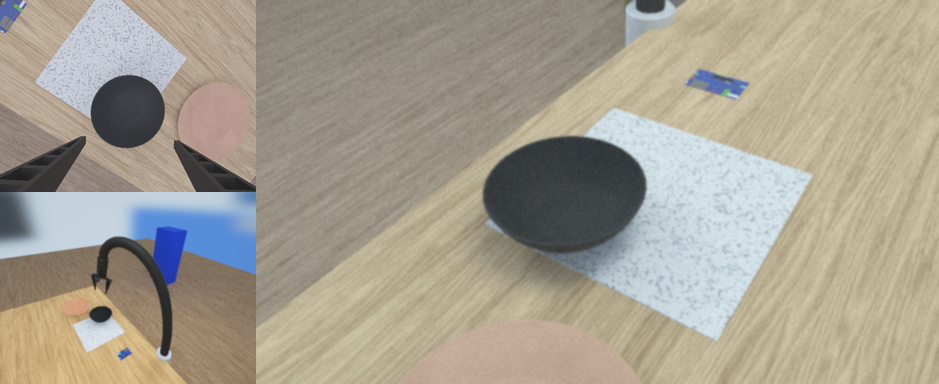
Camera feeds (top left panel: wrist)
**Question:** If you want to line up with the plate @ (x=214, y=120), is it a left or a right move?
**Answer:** Right

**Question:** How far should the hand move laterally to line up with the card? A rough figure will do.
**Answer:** Left 288 mm

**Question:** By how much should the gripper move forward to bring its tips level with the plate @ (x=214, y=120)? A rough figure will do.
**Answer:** 326 mm

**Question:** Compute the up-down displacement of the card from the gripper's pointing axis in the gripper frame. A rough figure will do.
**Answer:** Up 212 mm

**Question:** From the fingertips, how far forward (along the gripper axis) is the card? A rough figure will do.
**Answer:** 230 mm

